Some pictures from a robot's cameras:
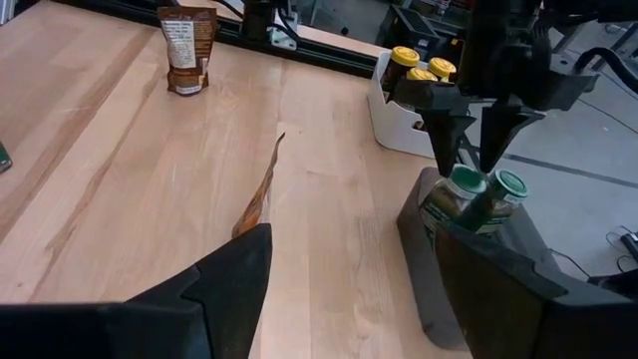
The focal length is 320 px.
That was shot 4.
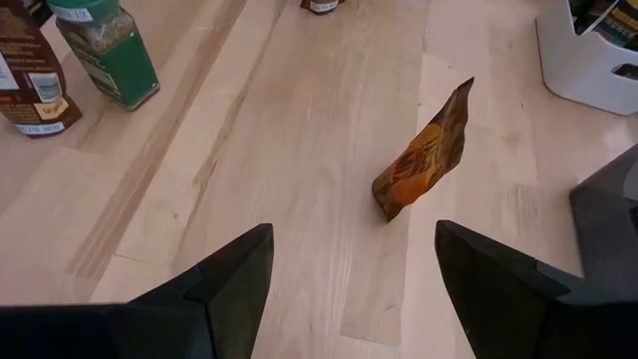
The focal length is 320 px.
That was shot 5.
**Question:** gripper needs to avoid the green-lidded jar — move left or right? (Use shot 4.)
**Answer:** Left

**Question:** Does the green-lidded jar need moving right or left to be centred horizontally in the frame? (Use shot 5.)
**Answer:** Right

